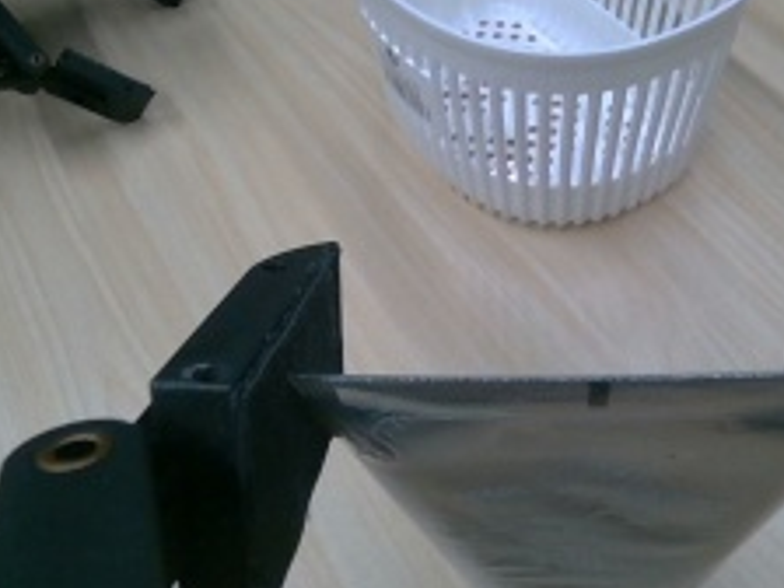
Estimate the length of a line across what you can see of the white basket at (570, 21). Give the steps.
True size: about 12.2 cm
Endpoints: (369, 21), (736, 21)
Apparent size = 736 - 369 = 367 px
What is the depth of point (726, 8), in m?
0.23
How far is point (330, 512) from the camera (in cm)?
25.2
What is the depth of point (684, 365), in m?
0.28
